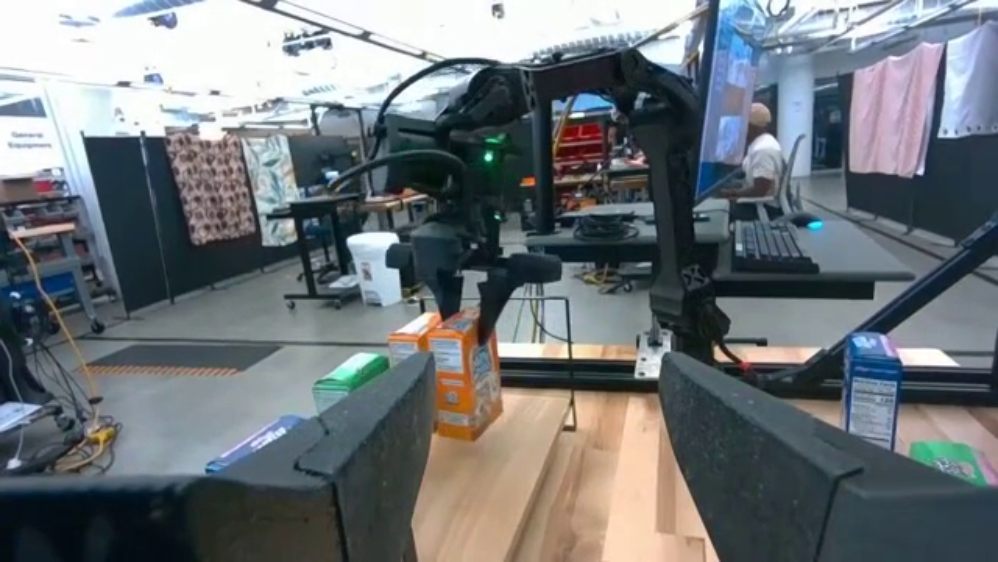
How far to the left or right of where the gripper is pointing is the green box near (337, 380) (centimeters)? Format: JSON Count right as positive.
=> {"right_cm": -16.5}
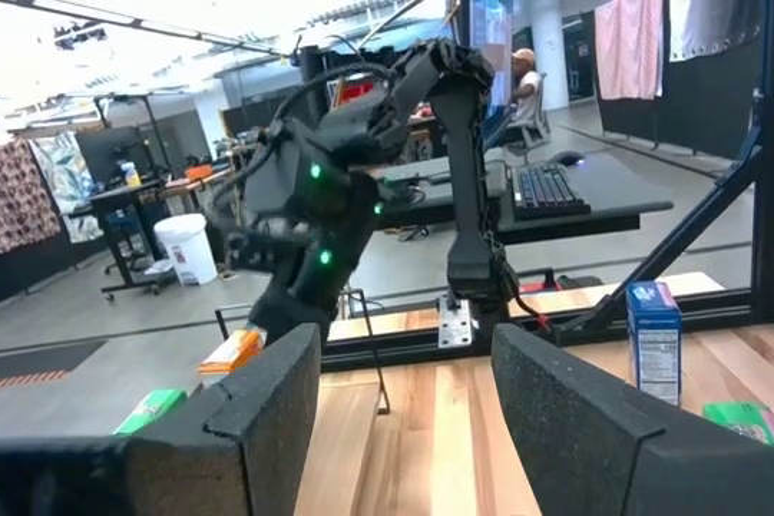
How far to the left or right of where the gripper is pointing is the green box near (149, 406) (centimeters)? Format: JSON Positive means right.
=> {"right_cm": -21.3}
